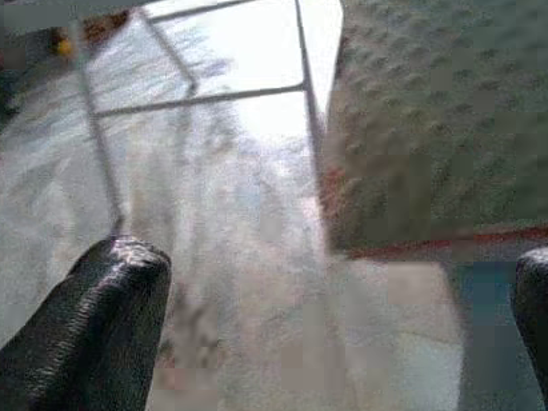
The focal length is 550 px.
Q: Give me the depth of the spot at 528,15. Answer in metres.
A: Estimated at 0.319 m.
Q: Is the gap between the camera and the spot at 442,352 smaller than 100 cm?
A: Yes
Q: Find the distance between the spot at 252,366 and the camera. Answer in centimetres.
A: About 70.3 cm.
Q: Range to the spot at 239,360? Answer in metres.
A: Estimated at 0.717 m.
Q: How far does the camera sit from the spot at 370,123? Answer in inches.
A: It's 12.3 in away.
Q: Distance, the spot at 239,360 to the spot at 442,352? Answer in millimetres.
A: It comes to 264 mm.
